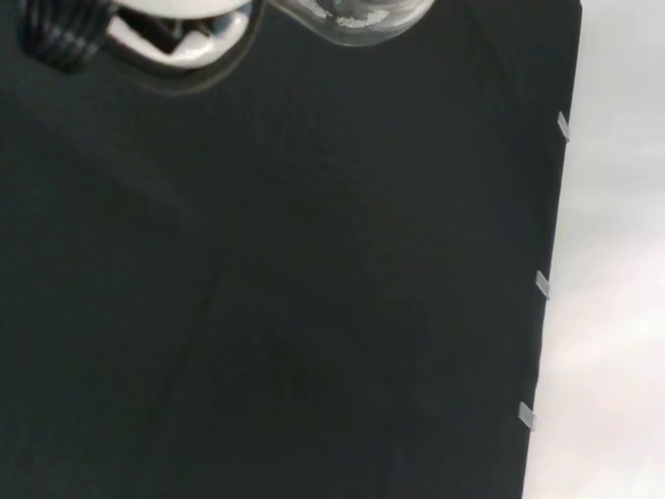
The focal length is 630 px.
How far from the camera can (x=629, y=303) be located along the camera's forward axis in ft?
2.509

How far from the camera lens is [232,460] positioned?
0.378m

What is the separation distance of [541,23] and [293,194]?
60.1cm

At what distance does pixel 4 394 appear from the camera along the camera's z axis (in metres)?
0.276

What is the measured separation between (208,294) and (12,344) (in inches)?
4.46

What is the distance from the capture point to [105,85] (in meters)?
0.327

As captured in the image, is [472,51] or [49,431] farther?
[472,51]

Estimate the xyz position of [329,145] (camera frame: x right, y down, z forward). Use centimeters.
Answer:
(-0.4, -7.9, 47.5)

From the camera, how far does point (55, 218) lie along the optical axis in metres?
0.300

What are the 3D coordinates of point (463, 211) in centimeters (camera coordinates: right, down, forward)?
(13.1, -4.0, 64.8)

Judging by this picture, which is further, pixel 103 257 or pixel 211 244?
pixel 211 244

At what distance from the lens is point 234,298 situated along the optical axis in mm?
387

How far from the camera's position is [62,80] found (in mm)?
308

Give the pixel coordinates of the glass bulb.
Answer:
(353, 17)

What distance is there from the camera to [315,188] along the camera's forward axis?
17.98 inches

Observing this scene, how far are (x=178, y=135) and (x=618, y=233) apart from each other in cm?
63.7

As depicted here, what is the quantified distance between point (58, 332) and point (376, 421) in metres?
0.275

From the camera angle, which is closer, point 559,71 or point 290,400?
point 290,400
